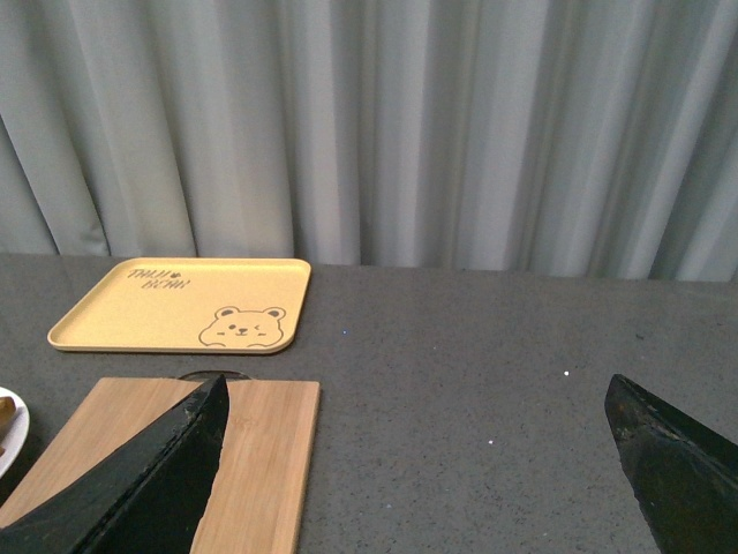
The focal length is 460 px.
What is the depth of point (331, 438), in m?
0.44
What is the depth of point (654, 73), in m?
0.60
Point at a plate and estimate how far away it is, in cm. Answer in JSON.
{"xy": [155, 305], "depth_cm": 64.1}
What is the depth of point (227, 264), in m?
0.74
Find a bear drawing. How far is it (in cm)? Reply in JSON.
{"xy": [236, 328], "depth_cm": 59.2}
